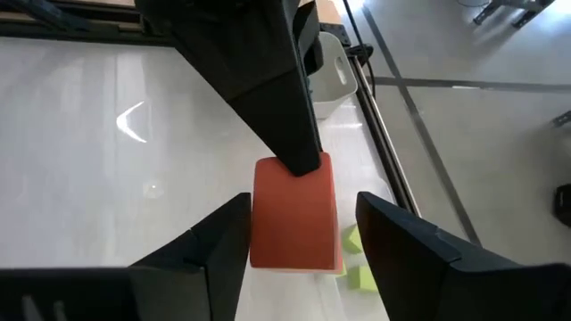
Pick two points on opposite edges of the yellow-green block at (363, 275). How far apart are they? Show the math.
Actual size ~ 2.9 cm
Opposite edges: (363, 267), (363, 290)
Size in pixels = 290 - 267 = 23 px
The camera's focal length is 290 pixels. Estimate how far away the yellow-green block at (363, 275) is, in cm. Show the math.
Depth = focal length * actual size / size in pixels = 290 * 2.9 / 23 = 36.6 cm
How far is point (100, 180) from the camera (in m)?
0.38
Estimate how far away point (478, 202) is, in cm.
171.6
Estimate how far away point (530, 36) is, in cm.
288.1
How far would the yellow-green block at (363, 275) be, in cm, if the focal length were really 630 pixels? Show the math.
Depth = focal length * actual size / size in pixels = 630 * 2.9 / 23 = 79.4 cm
